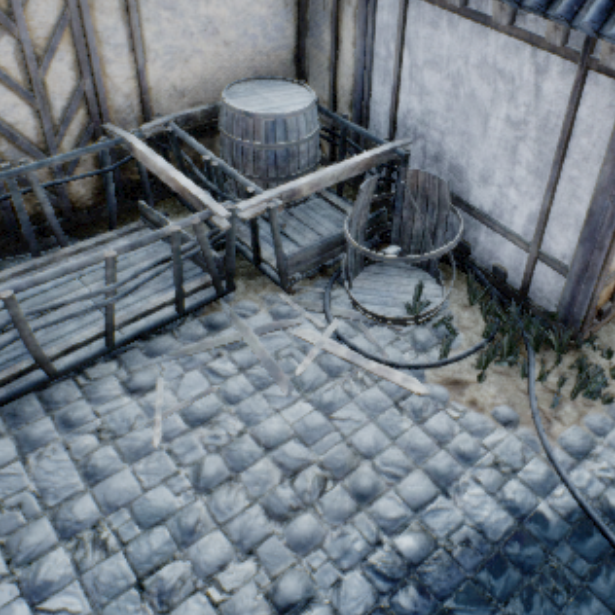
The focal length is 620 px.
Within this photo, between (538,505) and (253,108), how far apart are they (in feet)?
14.1

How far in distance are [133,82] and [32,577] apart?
13.4 feet

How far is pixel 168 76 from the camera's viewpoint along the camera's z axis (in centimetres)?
621

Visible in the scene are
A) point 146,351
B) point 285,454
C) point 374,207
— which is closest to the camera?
point 285,454

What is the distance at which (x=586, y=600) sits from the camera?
12.7ft

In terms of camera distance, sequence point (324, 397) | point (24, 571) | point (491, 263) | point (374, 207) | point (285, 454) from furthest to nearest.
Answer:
1. point (374, 207)
2. point (491, 263)
3. point (324, 397)
4. point (285, 454)
5. point (24, 571)

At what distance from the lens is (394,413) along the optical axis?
4928 millimetres

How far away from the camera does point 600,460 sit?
4546 mm

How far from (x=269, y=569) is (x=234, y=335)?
196cm

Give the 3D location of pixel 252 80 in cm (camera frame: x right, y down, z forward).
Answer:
(-56, -242, 653)

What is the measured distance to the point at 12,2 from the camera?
5114 millimetres

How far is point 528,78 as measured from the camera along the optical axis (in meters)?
4.57

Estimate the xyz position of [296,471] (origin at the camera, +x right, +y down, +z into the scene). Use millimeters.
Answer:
(-22, 1094, 4618)

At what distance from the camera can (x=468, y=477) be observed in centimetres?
451

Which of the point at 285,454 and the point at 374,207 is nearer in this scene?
the point at 285,454

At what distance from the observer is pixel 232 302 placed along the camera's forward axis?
5859 millimetres

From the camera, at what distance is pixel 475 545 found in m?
4.17

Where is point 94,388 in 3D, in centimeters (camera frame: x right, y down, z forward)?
(-152, 55, 521)

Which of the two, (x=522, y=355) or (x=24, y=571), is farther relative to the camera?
(x=522, y=355)

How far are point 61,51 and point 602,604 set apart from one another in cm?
585

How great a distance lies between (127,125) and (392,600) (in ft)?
15.7

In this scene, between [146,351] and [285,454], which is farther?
[146,351]

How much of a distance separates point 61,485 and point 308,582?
175 cm
